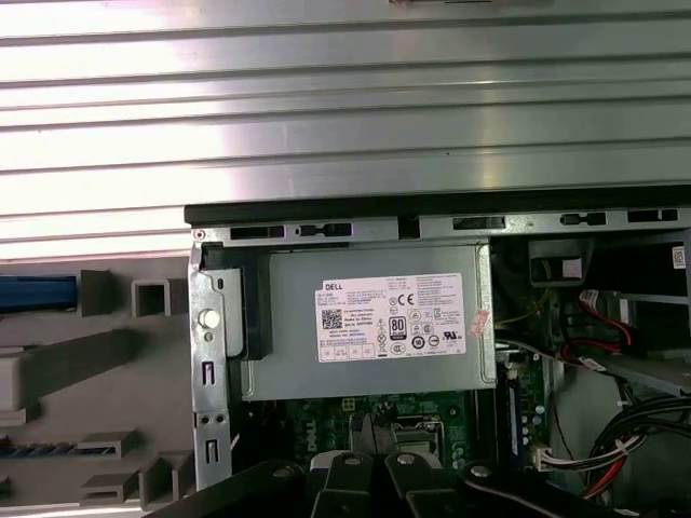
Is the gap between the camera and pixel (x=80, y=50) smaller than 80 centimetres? Yes
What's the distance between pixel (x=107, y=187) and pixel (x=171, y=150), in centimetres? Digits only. 6.5
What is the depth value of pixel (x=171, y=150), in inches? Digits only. 15.0
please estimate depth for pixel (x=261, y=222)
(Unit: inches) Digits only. 8.4
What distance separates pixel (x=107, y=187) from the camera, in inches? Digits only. 14.9
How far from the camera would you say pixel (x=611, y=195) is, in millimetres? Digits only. 216
